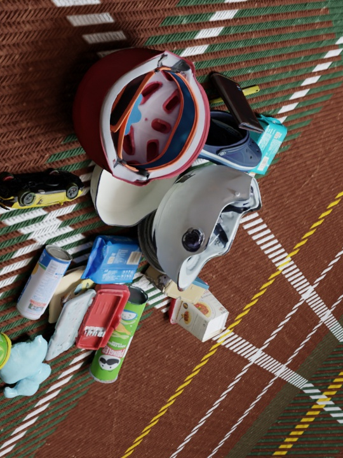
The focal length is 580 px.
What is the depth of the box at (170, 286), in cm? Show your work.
Opposite edges: (145, 274), (207, 290)
Actual size across the line of sight: about 15.2 cm
Size in pixels = sqrt((207 - 145)^2 + (290 - 274)^2) = 64 px
Distance from the camera = focal length * actual size / size in pixels = 580 * 15.2 / 64 = 137.8 cm
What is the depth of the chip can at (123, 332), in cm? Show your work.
Opposite edges: (137, 287), (99, 382)
Actual size across the line of sight: about 23.4 cm
Size in pixels = sqrt((137 - 99)^2 + (382 - 287)^2) = 102 px
Distance from the camera = focal length * actual size / size in pixels = 580 * 23.4 / 102 = 133.1 cm
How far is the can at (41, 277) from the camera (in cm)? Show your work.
Opposite edges: (60, 247), (24, 317)
Actual size across the line of sight: about 14.5 cm
Size in pixels = sqrt((60 - 24)^2 + (317 - 247)^2) = 79 px
Distance from the camera = focal length * actual size / size in pixels = 580 * 14.5 / 79 = 106.5 cm
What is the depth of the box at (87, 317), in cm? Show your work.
Opposite edges: (46, 359), (127, 286)
Actual size across the line of sight: about 22.7 cm
Size in pixels = sqrt((127 - 46)^2 + (359 - 286)^2) = 109 px
Distance from the camera = focal length * actual size / size in pixels = 580 * 22.7 / 109 = 120.8 cm
